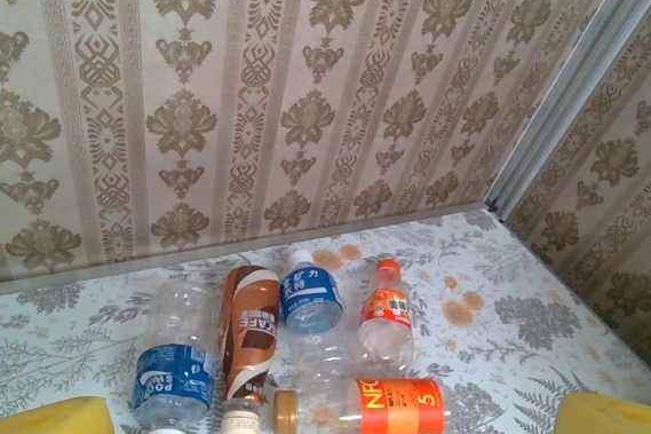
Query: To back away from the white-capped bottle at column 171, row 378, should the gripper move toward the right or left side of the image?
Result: right
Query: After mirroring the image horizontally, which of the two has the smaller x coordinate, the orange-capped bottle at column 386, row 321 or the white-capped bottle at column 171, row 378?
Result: the orange-capped bottle
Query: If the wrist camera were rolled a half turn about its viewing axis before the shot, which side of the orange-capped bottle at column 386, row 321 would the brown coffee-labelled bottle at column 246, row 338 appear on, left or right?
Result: right
